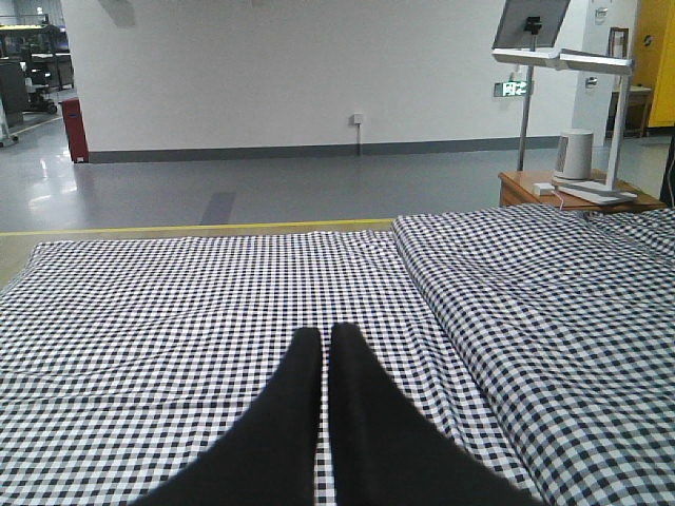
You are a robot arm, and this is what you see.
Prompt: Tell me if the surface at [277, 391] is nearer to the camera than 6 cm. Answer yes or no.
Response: No

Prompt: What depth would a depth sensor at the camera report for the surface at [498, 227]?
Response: 130.3 cm

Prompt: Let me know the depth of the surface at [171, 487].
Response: 6.1 cm

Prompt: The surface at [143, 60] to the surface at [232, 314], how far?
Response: 374.7 cm

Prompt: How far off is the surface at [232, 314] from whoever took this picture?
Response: 108.7 cm

